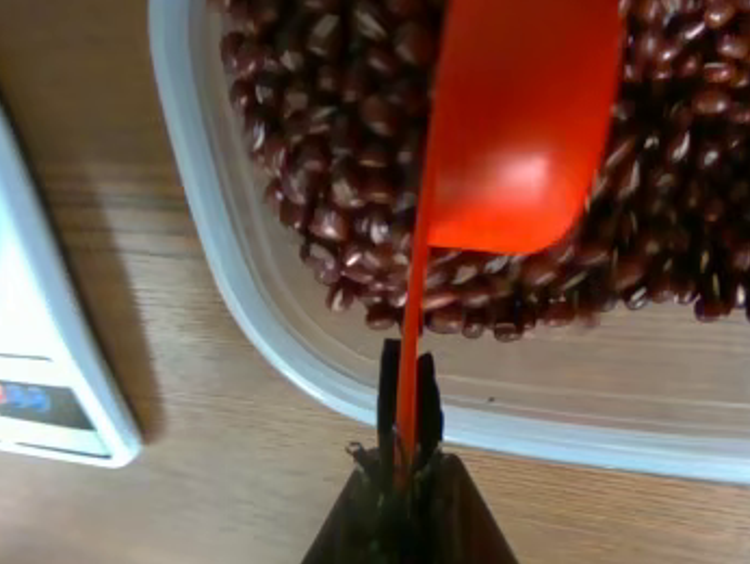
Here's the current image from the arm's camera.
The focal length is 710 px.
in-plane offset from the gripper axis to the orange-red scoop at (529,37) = 1.7 centimetres to the right and 5.2 centimetres up
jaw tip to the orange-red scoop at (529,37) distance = 7.0 centimetres
